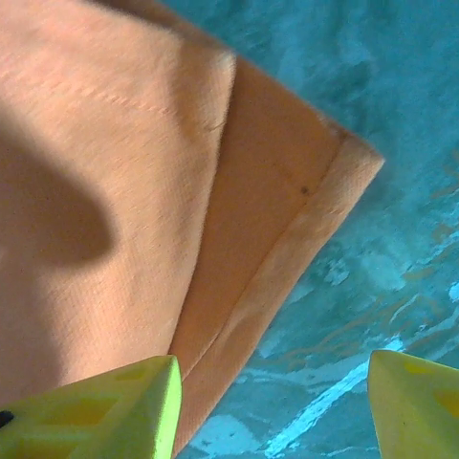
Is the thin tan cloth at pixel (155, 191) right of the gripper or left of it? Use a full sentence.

Measured against the claw, the thin tan cloth at pixel (155, 191) lies left.

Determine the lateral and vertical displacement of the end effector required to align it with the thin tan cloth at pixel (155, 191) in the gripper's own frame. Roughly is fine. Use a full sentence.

In the gripper's frame, pointing the fingers straight at the thin tan cloth at pixel (155, 191) calls for a shift of 4 cm to the left and 3 cm up.

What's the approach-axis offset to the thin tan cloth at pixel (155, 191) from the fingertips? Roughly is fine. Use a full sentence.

Depth-wise, along the approach, the thin tan cloth at pixel (155, 191) lies in front of the fingers by 5 cm.

